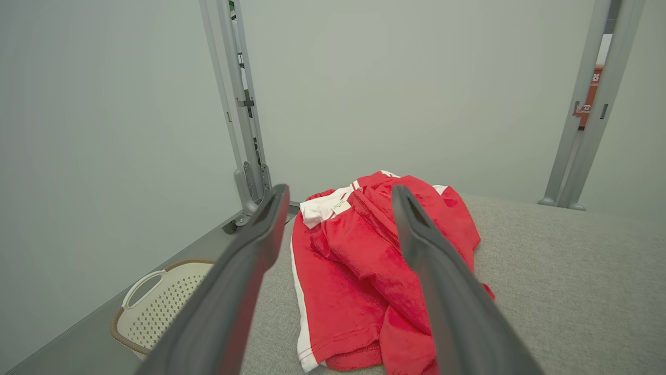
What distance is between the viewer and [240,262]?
2.68 inches

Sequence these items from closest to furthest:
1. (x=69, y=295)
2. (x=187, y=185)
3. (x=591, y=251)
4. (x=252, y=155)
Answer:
(x=591, y=251), (x=69, y=295), (x=187, y=185), (x=252, y=155)

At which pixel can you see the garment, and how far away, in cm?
(375,260), 26.7 cm

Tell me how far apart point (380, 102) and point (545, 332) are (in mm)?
672

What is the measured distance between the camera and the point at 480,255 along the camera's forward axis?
0.317 meters

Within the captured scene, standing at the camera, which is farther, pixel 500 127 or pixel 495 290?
pixel 500 127

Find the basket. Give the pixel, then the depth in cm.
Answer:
(166, 297), 67.4 cm

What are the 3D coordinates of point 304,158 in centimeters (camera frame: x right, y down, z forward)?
(-11.1, -8.0, 98.0)

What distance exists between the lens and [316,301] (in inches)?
10.55

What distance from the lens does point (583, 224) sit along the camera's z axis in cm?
36.7

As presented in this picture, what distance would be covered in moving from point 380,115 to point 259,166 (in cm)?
56.0

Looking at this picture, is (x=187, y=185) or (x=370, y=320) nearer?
(x=370, y=320)

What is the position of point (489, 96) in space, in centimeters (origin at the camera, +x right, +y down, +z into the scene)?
(40.8, -21.8, 65.8)

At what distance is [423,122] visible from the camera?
2.466ft

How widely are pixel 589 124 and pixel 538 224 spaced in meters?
0.425

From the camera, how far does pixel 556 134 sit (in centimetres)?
62.9

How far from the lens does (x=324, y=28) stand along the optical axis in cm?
75.6

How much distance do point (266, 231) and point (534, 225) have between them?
1.427ft

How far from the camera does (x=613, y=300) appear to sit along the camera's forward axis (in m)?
0.242
